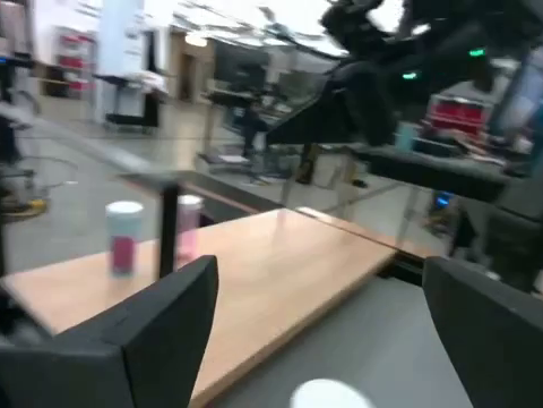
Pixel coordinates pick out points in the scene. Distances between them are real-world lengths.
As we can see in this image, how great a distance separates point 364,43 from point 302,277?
0.23 metres

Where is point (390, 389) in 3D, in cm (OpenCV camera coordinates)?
(10.2, 15.8, 30.4)

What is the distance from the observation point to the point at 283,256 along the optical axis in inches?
16.69

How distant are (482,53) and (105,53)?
554.4cm

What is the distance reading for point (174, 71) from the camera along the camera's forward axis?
16.620 ft

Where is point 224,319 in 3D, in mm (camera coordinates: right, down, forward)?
(-37, 91, 292)

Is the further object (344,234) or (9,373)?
(344,234)

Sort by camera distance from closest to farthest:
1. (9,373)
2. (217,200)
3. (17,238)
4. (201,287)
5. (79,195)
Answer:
1. (9,373)
2. (201,287)
3. (17,238)
4. (79,195)
5. (217,200)

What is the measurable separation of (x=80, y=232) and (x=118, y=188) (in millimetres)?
1023

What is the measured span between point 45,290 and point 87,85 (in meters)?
5.65

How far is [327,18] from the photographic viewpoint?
306 millimetres

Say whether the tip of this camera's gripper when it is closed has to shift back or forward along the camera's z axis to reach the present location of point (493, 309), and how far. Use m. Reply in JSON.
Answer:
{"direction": "back", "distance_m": 0.035}

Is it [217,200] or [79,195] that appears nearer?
[79,195]

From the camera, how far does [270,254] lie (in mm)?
426

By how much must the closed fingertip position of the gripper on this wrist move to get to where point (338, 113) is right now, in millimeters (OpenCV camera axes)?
(40, -94, 192)

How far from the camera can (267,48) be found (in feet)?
13.51

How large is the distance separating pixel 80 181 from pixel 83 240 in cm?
126.0

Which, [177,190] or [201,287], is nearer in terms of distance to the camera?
[201,287]

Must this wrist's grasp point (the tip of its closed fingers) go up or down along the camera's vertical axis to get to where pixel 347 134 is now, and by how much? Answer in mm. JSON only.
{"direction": "up", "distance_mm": 78}

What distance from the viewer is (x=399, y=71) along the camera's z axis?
0.31 meters

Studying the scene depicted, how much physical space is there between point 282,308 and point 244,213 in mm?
2949

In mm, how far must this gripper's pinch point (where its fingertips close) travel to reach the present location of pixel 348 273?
314

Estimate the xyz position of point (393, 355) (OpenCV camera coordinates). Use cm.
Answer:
(11.9, 14.8, 35.0)

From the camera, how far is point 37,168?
341.6 centimetres

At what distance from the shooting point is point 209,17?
4.52 metres

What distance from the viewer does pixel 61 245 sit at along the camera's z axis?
2200mm

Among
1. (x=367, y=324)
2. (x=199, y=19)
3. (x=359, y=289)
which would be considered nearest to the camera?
(x=367, y=324)
